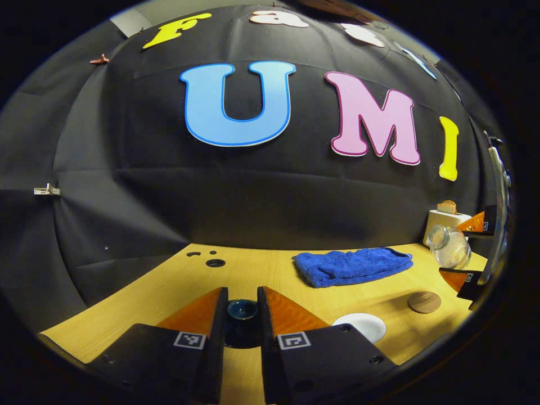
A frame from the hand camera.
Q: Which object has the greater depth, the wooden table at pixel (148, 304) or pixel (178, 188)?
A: pixel (178, 188)
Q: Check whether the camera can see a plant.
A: nope
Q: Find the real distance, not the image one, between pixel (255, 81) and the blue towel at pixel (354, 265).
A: 60.0 cm
